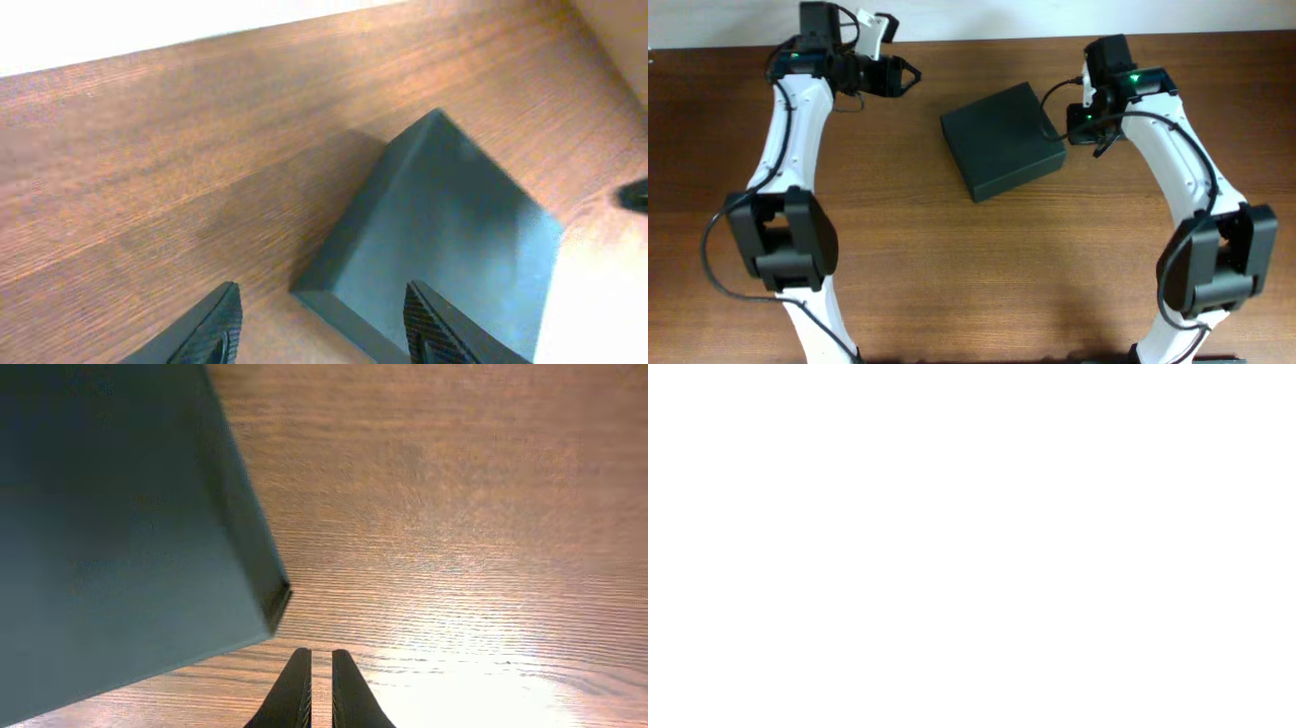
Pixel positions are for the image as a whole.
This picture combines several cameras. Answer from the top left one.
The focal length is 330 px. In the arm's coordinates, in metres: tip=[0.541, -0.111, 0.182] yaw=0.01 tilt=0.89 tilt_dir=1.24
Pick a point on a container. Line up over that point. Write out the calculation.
Container: at (445, 233)
Going straight down, the gripper lands at: (230, 303)
Gap right in the picture ~ 0.150 m
Gap up in the picture ~ 0.054 m
Picture right, in the arm's axes = (cos(yaw), sin(yaw)) = (cos(0.01), sin(0.01)) = (1.000, 0.010)
Picture up, in the arm's axes = (-sin(yaw), cos(yaw)) = (-0.010, 1.000)
Move = gap right * picture right + gap up * picture up = 0.150 * (1.000, 0.010) + 0.054 * (-0.010, 1.000) = (0.149, 0.056) m
Target = tip + move = (0.541, -0.111) + (0.149, 0.056) = (0.690, -0.055) m
Distance to move = sqrt(0.149**2 + 0.056**2) = 0.159 m
Already lined up (within 0.02 m)? 0.159 >= 0.02, so no
